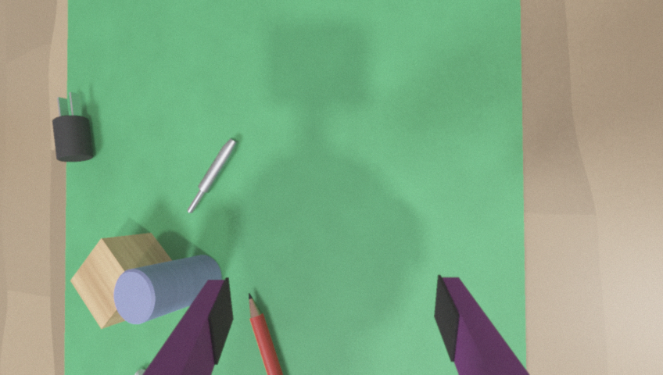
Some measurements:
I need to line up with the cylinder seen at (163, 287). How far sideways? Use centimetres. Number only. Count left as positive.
9
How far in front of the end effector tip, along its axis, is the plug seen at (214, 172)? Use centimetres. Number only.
13
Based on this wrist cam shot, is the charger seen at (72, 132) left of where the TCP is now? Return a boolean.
True
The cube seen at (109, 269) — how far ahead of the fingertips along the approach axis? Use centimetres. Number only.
10
